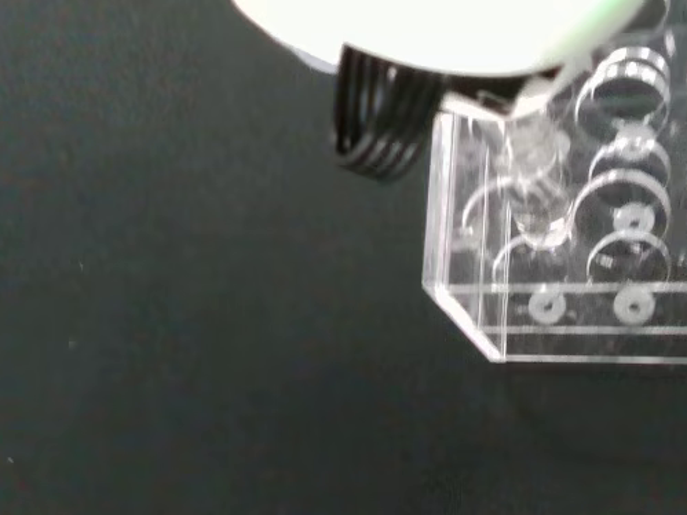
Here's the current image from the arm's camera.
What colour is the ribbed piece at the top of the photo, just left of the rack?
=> black
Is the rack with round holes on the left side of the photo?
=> No, the rack with round holes is on the right side of the photo.
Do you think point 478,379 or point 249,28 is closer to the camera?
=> Point 478,379
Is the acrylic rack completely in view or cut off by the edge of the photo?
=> cut off by the edge
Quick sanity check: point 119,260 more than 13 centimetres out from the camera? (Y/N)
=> Y
